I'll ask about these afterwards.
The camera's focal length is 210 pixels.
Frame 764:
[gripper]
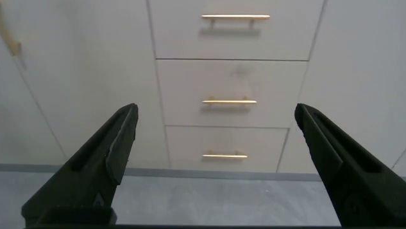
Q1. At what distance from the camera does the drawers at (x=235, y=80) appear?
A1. 56 centimetres

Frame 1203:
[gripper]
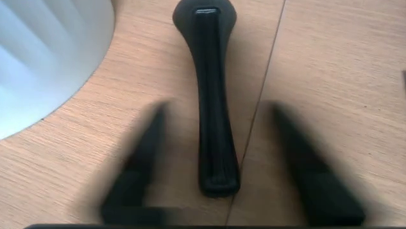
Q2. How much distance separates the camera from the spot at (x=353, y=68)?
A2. 14 centimetres

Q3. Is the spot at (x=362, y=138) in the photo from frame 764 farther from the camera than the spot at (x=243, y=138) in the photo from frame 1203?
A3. yes

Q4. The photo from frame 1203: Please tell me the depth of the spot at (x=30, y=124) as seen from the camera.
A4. 14 centimetres

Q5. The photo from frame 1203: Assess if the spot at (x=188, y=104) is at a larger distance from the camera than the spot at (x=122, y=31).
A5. no

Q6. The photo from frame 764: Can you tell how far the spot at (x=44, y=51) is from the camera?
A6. 55 centimetres

